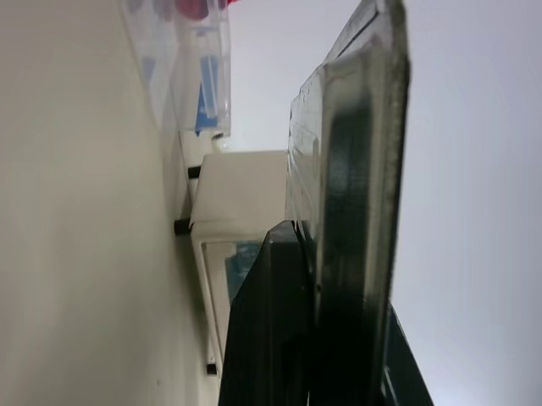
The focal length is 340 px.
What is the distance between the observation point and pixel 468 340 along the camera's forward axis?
0.793 metres

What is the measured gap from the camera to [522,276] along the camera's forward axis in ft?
2.485
